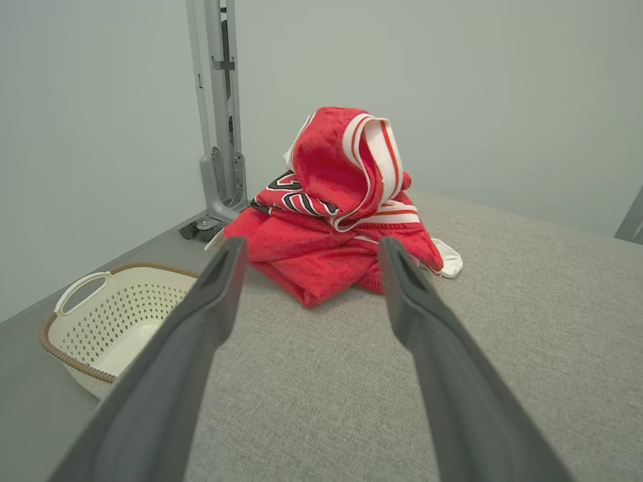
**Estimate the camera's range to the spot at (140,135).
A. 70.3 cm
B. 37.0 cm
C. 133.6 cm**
A. 70.3 cm

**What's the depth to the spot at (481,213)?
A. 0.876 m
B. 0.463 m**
B. 0.463 m

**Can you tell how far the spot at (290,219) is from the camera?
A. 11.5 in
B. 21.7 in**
A. 11.5 in

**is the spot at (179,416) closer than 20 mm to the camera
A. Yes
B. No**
B. No

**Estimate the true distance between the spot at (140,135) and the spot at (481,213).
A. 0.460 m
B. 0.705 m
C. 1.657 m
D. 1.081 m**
B. 0.705 m

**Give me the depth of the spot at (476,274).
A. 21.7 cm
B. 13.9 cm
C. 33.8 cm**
C. 33.8 cm

